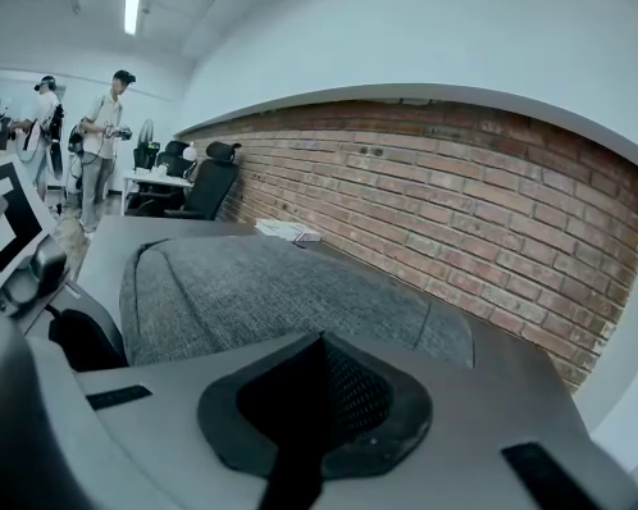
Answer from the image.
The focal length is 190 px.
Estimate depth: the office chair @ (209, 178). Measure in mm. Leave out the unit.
1264
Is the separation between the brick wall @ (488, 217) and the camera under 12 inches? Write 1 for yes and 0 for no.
0
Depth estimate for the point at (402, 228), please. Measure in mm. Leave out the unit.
656
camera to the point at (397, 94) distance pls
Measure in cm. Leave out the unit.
53.8
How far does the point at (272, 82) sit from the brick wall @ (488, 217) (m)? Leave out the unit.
1.285
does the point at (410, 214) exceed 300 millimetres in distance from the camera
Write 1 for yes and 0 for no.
1
